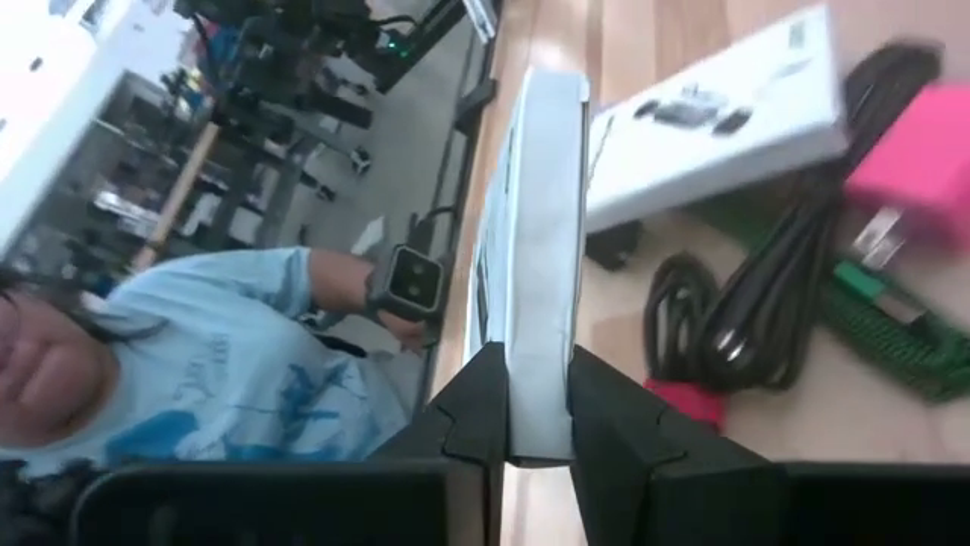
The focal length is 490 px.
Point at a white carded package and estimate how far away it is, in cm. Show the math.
Pixel: (523, 287)
Endpoints: (515, 457), (537, 69)
Size in the image = sqrt((537 - 515)^2 + (457 - 69)^2) = 389 px
True size ≈ 8.2 cm
Depth = focal length * true size / size in the image = 490 * 8.2 / 389 = 10.3 cm
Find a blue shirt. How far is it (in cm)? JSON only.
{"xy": [237, 392], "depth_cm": 63.5}
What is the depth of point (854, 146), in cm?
17.7
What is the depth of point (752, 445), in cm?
18.6
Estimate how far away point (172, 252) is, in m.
2.792
